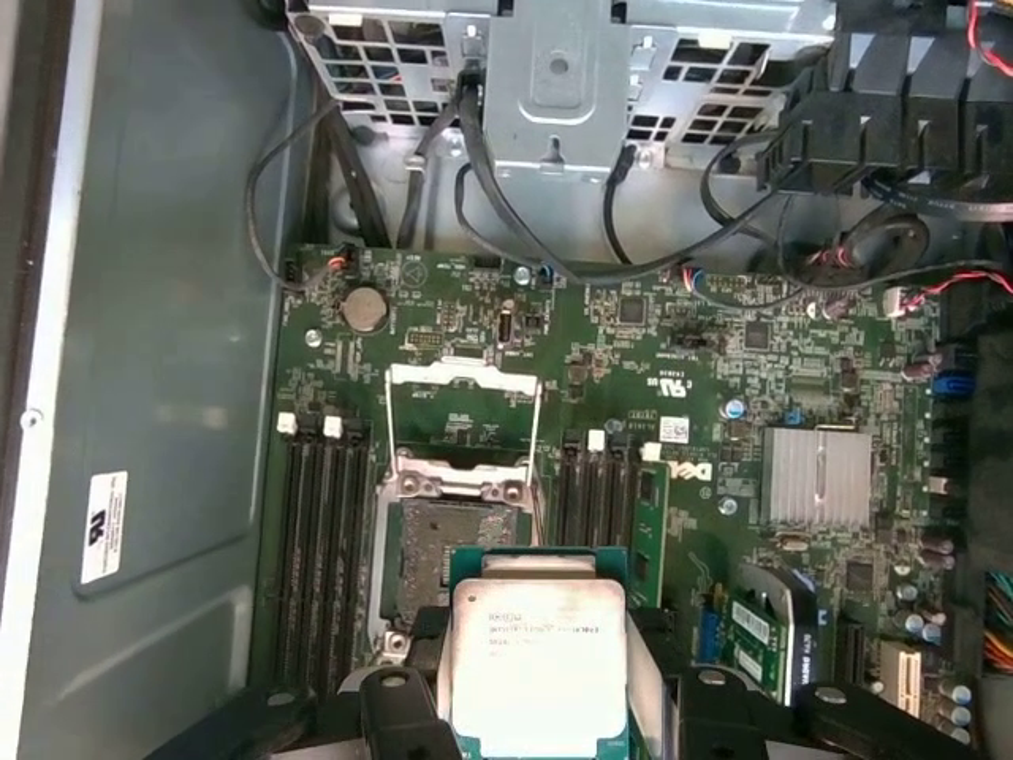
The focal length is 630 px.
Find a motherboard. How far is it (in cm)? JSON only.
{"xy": [469, 399], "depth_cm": 28.8}
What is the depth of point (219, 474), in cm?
24.7
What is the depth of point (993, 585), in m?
0.256
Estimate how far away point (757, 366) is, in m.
0.287
